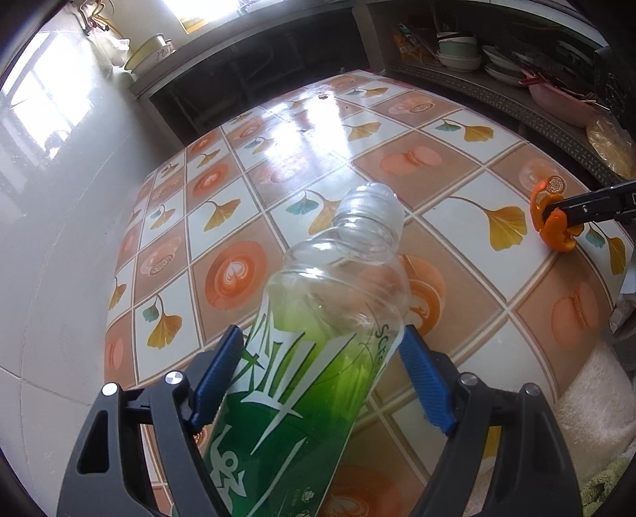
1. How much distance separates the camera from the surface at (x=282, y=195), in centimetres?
approximately 23.3 cm
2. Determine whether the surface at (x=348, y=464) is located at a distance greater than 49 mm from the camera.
yes
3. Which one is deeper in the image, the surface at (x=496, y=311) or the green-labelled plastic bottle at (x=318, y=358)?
the surface at (x=496, y=311)
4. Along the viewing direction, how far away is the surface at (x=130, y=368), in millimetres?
approximately 179 mm
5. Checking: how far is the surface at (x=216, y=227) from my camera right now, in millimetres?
approximately 244 mm
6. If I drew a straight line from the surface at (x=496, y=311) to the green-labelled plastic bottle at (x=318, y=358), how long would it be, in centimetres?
approximately 11.3 cm
